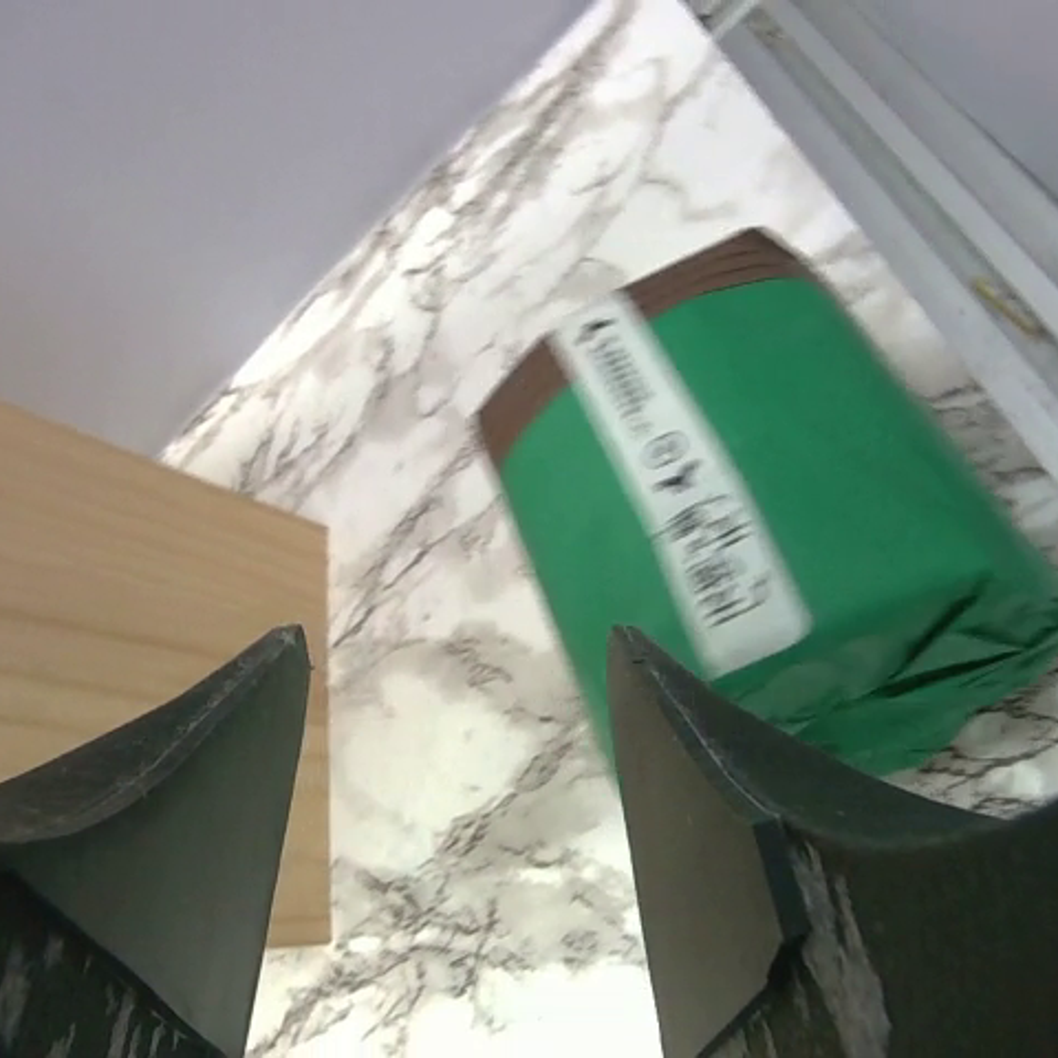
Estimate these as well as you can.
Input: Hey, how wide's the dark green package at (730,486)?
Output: 9 centimetres
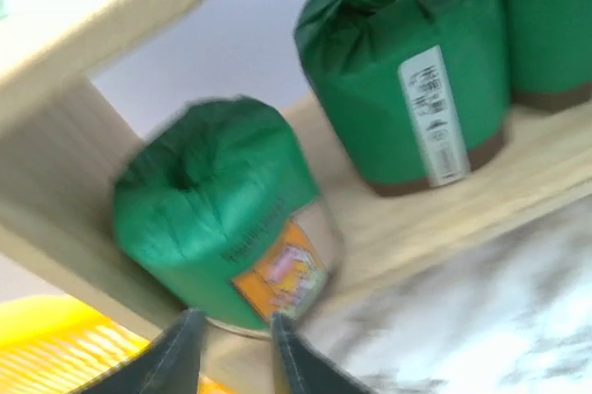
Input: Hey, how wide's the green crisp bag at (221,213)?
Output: 13 centimetres
